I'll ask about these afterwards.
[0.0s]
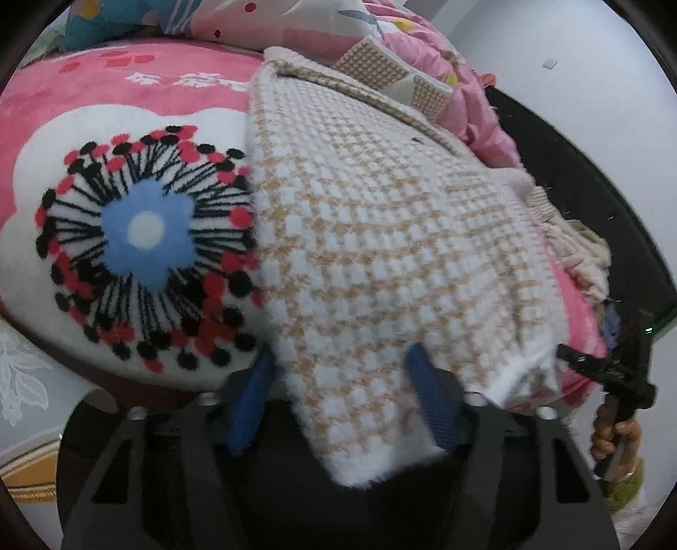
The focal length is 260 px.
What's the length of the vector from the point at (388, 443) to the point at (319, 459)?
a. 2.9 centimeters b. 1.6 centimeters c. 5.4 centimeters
a
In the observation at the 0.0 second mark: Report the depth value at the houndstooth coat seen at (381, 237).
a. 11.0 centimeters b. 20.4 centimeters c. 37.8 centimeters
a
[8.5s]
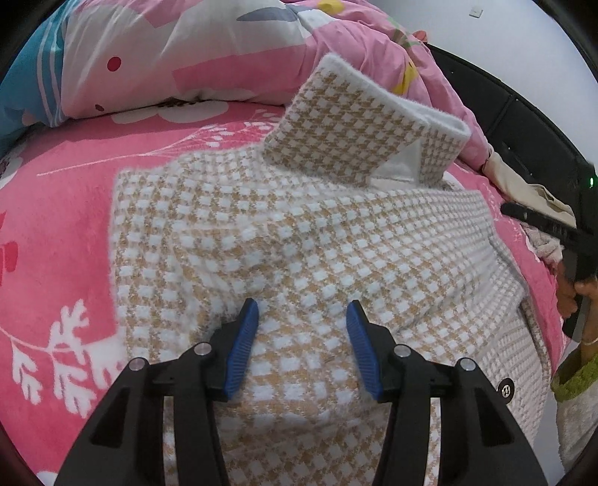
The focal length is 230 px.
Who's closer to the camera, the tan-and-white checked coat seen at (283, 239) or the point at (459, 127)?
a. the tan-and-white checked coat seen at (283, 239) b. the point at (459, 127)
a
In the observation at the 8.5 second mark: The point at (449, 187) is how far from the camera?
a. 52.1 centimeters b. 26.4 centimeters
b
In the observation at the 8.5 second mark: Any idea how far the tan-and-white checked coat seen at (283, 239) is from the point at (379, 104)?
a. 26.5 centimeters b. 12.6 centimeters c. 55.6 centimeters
b
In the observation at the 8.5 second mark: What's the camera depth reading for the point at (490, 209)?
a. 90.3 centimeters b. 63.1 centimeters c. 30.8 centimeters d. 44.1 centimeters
c
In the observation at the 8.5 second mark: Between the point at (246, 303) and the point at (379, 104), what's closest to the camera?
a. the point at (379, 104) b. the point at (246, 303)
b
